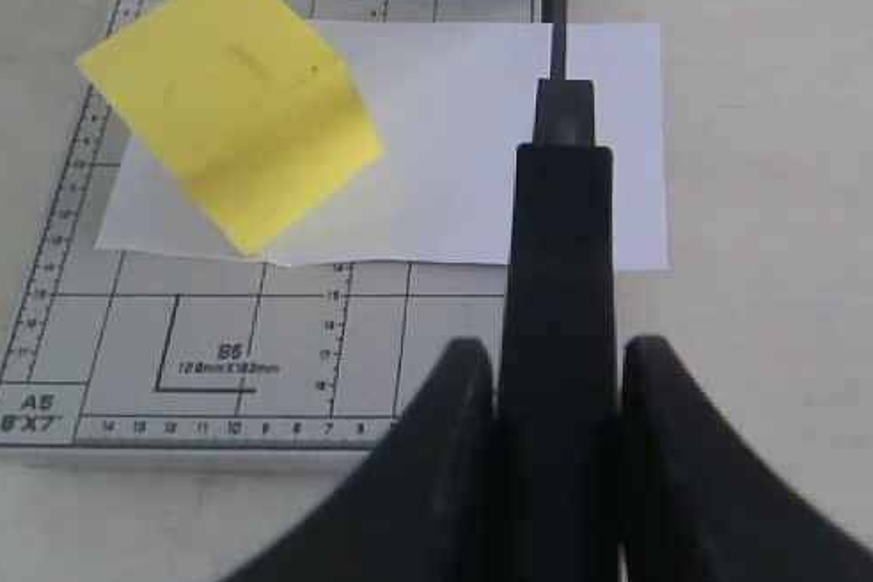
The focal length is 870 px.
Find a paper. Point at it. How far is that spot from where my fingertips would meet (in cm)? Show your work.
Where the fingertips would meet: at (554, 401), depth ≈ 12.0 cm
Paper: at (247, 109), depth ≈ 26.2 cm
Ahead = object depth - fingertip depth = 26.2 - 12.0 = 14.2 cm
Right of the fingertips ≈ -9.2 cm
Down from the fingertips ≈ -5.0 cm
Distance = √(ahead² + right² + down²) = √(14.2² + (-9.2)² + (-5.0)²) = 17.6 cm
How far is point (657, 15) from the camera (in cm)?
39.9
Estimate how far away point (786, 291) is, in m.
0.33
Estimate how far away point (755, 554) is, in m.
0.07
